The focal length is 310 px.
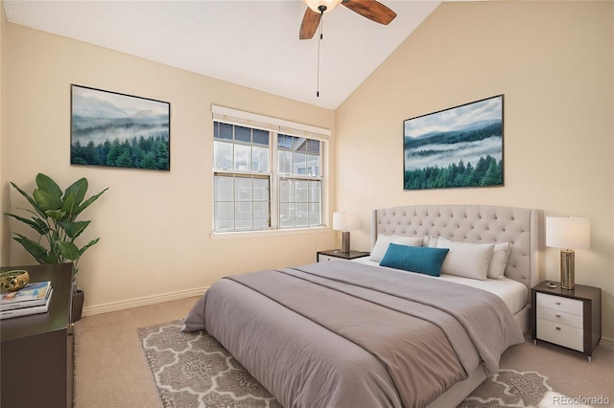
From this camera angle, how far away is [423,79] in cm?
382

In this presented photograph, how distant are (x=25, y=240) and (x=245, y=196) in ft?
7.67

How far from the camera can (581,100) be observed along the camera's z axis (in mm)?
2633

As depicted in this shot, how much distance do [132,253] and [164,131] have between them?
144 centimetres

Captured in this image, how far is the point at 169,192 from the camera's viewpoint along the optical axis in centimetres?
365

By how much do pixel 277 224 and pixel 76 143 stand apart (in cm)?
259

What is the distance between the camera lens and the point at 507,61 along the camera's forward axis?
10.1 ft

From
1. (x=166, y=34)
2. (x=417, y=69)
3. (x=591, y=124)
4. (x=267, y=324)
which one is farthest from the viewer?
(x=417, y=69)

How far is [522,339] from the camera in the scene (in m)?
2.23

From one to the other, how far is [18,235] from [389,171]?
4.10 metres

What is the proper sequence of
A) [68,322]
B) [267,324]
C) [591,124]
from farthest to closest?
[591,124] > [267,324] > [68,322]

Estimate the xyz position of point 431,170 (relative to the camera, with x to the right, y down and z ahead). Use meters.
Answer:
(1.52, -0.41, 3.74)

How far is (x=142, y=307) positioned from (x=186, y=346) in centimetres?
124

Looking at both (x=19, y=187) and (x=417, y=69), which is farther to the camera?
(x=417, y=69)

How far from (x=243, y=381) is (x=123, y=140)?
2797 millimetres

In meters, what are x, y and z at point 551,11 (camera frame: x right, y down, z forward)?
(2.24, -1.76, 2.80)

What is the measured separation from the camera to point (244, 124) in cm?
418

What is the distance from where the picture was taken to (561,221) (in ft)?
8.14

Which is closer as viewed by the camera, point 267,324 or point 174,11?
point 267,324

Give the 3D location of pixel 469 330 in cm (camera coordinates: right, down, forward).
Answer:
(96, 75, 181)

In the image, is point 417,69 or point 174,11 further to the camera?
point 417,69

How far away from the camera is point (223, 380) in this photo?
204 cm

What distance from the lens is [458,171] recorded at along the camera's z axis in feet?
11.5
